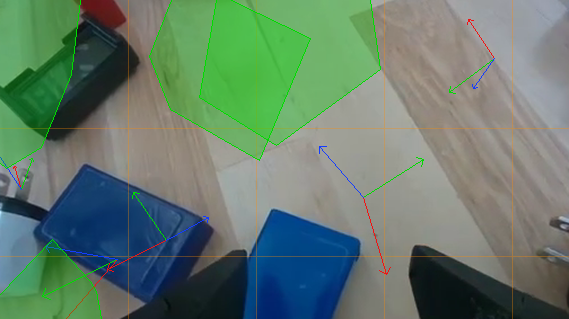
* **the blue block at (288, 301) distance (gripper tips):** 2.1 cm.
